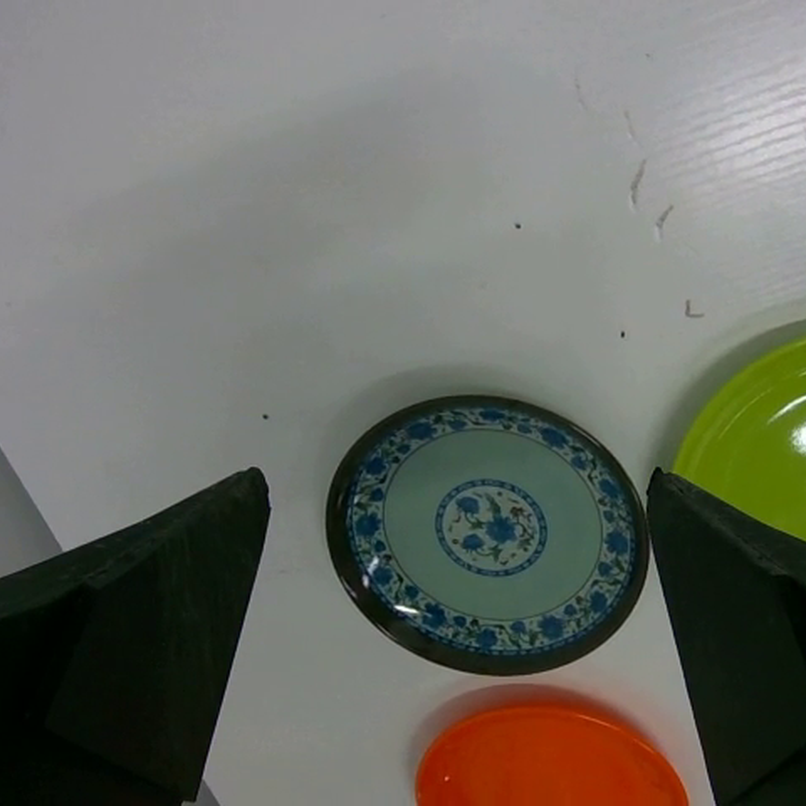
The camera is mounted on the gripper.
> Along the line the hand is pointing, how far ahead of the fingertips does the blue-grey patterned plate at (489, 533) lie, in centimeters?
approximately 7.4 cm
